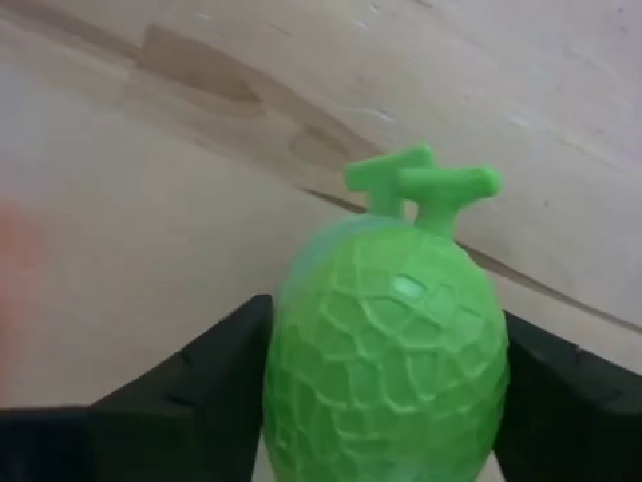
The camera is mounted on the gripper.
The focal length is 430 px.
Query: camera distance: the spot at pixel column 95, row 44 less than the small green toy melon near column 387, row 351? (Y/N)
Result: N
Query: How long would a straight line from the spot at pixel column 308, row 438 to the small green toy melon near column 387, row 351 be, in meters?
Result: around 0.020 meters
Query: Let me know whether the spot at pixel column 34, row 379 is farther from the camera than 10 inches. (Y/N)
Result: N
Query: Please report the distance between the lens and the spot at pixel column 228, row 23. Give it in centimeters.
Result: around 10.8 centimeters
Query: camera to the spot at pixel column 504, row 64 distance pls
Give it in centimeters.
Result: around 11.2 centimeters
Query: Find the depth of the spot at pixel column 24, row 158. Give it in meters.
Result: around 0.109 meters
